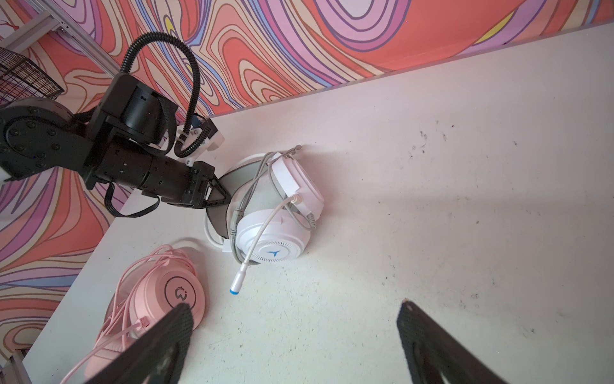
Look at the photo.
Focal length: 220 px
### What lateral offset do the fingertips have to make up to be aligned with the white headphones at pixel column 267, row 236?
1.2in left

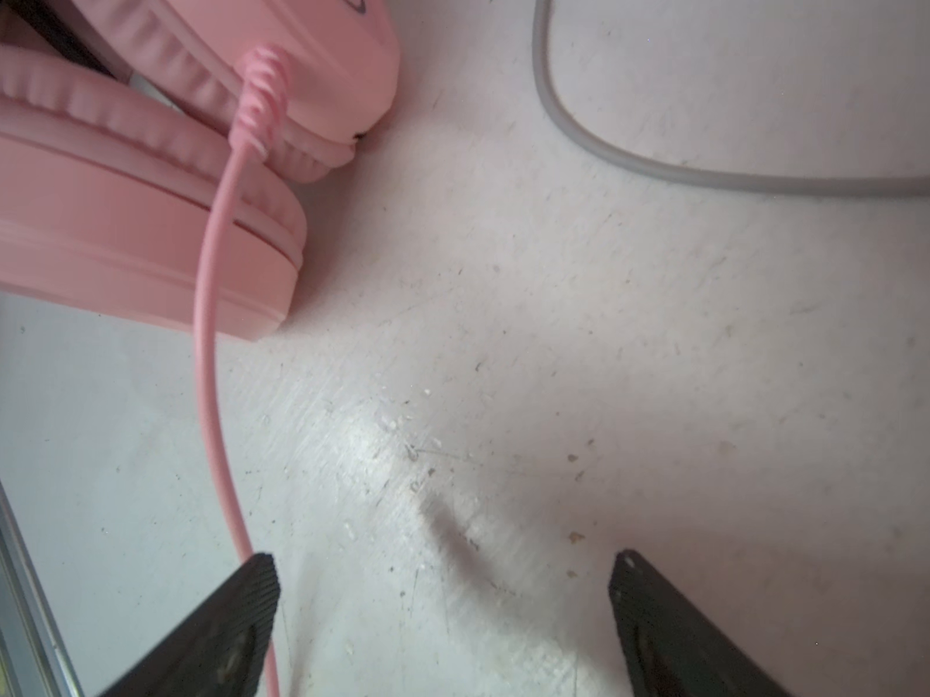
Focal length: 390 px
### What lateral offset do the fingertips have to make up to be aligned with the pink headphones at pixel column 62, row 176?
3.4in left

